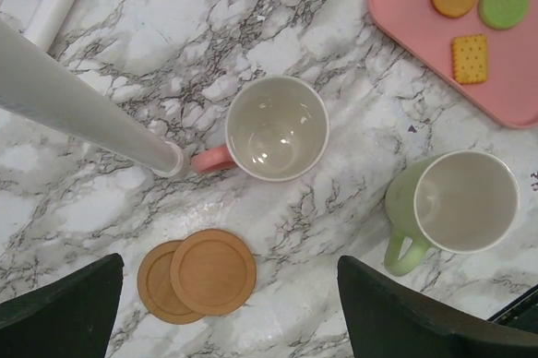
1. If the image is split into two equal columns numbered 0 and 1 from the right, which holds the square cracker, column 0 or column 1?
Column 0
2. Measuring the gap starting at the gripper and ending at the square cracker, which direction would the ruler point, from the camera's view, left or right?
Right
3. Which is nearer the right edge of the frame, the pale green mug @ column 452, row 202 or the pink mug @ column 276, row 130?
The pale green mug
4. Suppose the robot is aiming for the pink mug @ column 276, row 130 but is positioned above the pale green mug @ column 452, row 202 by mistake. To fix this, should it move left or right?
Left
